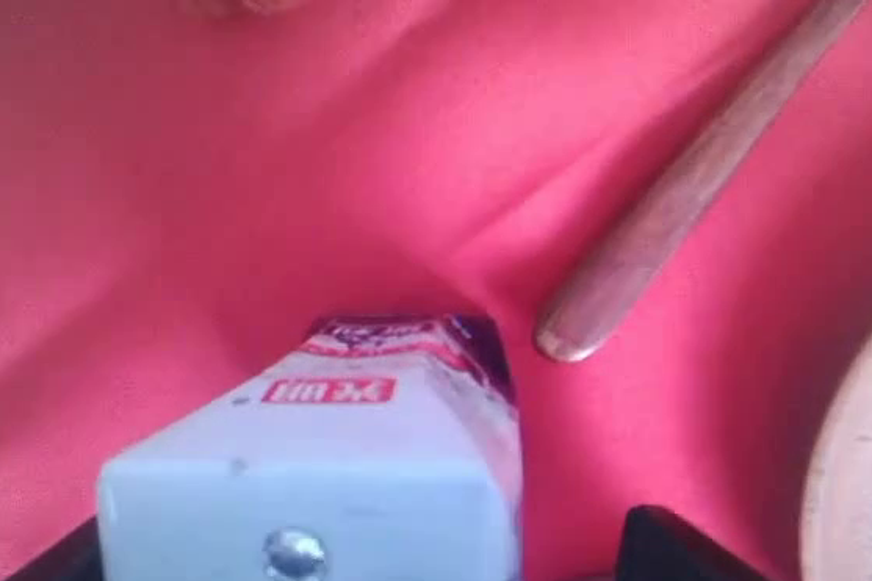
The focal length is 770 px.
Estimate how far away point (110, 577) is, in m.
0.09
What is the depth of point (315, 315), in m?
0.18
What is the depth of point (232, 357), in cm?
18.4
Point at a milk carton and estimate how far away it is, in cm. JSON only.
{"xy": [342, 534], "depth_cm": 8.1}
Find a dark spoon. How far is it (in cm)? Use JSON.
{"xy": [684, 205], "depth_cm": 16.3}
